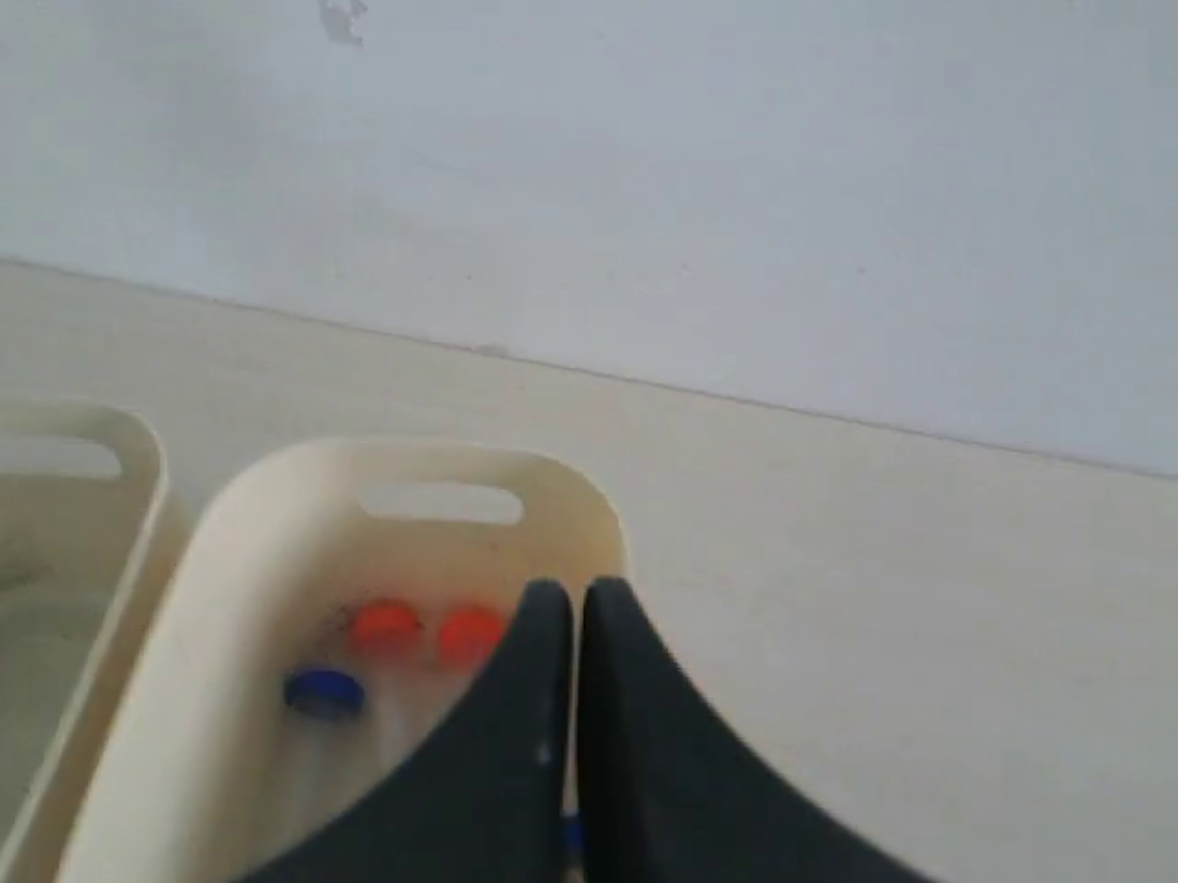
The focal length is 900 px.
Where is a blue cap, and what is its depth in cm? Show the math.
Location: (323, 690)
Opposite edges: (284, 694), (365, 694)
Apparent size = 365 - 284 = 81 px
Actual size: about 3.9 cm
Depth = focal length * actual size / apparent size = 900 * 3.9 / 81 = 43.3 cm
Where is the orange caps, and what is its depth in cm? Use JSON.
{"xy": [383, 626], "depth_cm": 48.1}
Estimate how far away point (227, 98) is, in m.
0.56
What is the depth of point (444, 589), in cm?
48.1
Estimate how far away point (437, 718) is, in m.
0.46
